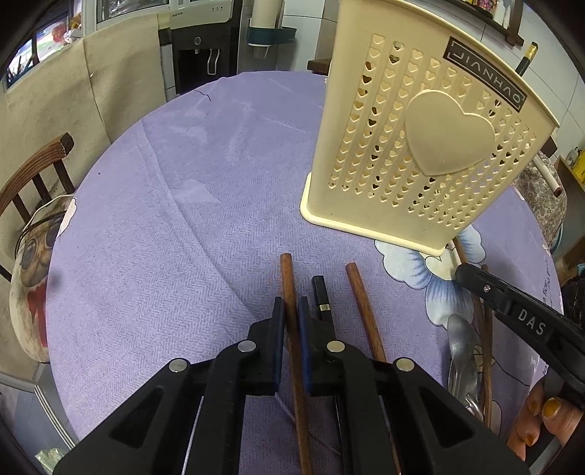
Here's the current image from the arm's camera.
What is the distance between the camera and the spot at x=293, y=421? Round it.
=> About 4 inches
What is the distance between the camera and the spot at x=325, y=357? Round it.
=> About 3 inches
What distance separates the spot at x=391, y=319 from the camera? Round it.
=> About 5 inches
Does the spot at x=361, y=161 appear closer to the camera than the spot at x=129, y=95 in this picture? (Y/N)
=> Y
